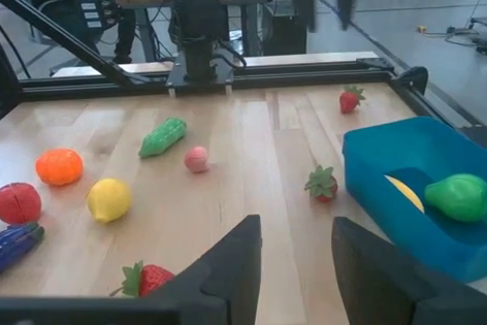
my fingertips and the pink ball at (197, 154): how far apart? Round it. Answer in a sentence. The distance separating the pink ball at (197, 154) from the fingertips is 34 cm.
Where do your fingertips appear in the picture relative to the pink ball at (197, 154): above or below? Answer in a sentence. The fingertips appear below the pink ball at (197, 154) in the picture.
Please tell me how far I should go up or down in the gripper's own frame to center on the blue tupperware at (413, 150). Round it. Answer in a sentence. The TCP, moving up or down in the end effector's frame to center on the blue tupperware at (413, 150), needs to go 5 cm down.
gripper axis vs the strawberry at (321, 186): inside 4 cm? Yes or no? no
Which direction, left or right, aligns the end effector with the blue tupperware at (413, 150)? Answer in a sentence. The side of the gripper that the blue tupperware at (413, 150) is on is the right.
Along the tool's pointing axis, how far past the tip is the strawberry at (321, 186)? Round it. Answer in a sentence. The approach-axis offset between the TCP and the strawberry at (321, 186) is 26 cm.
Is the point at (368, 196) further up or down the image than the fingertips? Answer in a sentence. The point at (368, 196) is further up in the image.
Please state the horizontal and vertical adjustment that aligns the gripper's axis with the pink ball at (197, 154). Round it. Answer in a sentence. Aligning the claw with the pink ball at (197, 154) in the gripper frame takes 10 cm left and 6 cm down.
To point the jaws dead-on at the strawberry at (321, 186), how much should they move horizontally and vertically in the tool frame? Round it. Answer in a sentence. To center the strawberry at (321, 186) on the tool axis, the gripper moves 5 cm right and 8 cm down.
